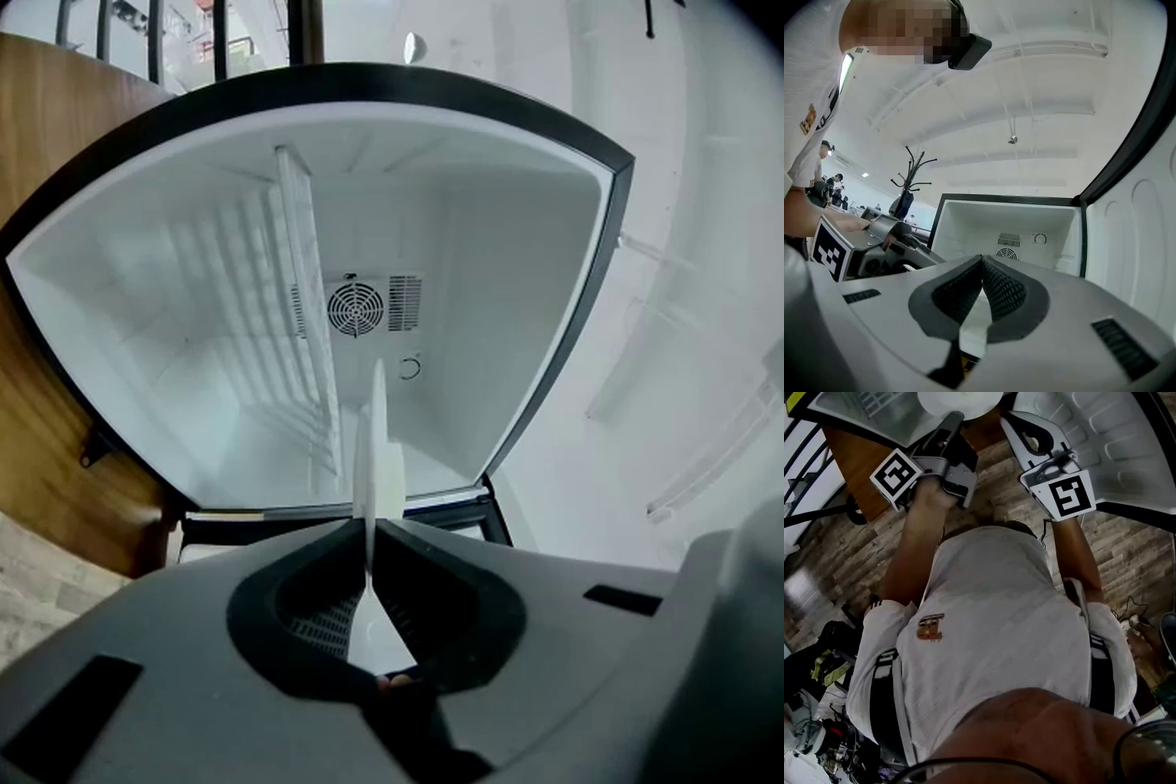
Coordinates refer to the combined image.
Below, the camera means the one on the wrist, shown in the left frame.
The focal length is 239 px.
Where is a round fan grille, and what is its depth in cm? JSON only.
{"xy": [353, 307], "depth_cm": 35.2}
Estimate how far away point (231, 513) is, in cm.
31.9
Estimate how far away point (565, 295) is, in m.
0.143
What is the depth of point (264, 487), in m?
0.346
